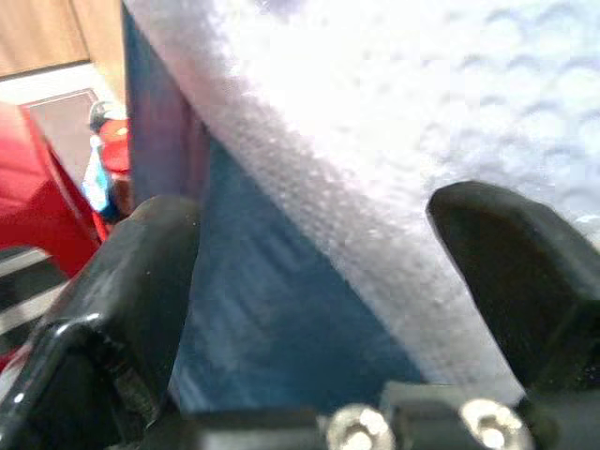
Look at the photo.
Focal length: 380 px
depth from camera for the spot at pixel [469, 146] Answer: 4.0in
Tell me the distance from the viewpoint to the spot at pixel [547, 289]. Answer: 2.5in
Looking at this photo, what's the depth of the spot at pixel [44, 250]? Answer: 20.2in
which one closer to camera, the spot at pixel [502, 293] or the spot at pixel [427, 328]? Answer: the spot at pixel [502, 293]
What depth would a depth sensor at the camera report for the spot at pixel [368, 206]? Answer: 5.8in
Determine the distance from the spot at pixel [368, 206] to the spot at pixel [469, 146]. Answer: 2.0in
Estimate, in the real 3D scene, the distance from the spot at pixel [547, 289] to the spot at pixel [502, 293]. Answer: 0.5in
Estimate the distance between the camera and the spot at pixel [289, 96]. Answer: 5.8in
